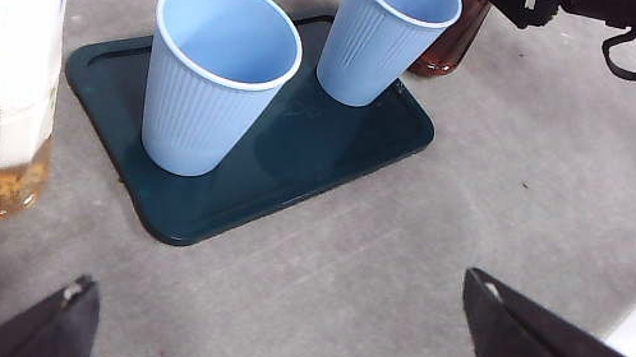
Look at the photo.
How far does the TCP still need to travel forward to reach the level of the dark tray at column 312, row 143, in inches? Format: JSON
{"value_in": 12.0}
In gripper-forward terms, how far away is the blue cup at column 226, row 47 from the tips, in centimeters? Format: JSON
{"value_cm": 26.0}
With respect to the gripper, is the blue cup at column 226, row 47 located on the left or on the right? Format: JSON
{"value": "left"}
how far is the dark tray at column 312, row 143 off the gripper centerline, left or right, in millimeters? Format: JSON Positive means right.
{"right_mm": 21}
